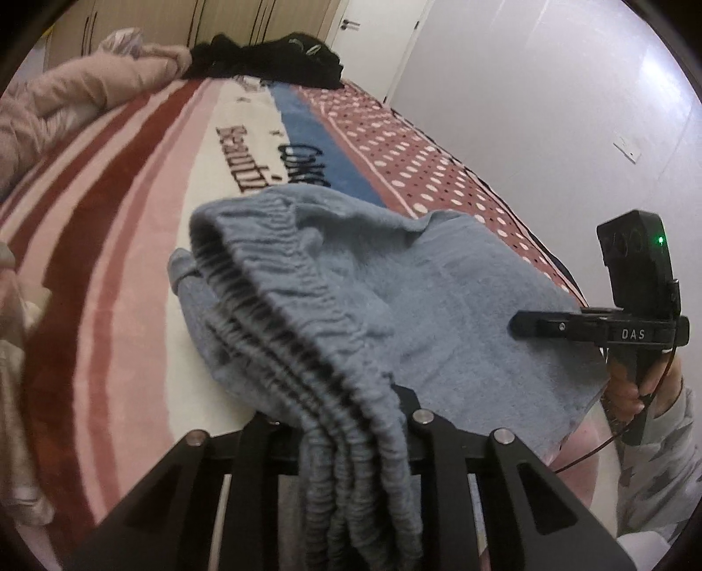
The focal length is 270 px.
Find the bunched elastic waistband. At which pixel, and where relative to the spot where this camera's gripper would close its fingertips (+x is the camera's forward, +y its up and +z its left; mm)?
[281,307], offset (-57, 32, 19)

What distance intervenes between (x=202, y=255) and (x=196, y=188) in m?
0.217

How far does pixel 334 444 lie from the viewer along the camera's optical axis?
0.069 metres

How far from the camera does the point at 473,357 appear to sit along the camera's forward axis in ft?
0.524

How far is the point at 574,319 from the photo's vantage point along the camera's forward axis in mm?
138

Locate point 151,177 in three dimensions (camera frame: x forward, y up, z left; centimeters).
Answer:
(22.9, 13.8, 23.1)

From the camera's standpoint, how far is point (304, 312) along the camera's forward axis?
2.95 inches

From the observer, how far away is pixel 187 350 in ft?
0.465

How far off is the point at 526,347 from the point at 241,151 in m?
0.389

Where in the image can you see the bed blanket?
[109, 219]

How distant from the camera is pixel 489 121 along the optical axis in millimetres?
1432

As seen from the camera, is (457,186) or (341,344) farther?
(457,186)

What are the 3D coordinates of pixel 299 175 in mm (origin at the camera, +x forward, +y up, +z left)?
(298, 146, 59)

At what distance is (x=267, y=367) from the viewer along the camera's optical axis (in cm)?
7.9

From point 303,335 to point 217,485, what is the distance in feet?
0.182

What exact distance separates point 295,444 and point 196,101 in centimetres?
68.8

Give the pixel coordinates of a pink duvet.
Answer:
(66,101)

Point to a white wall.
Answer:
[548, 110]

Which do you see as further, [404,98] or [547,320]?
[404,98]

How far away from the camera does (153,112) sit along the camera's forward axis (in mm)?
357
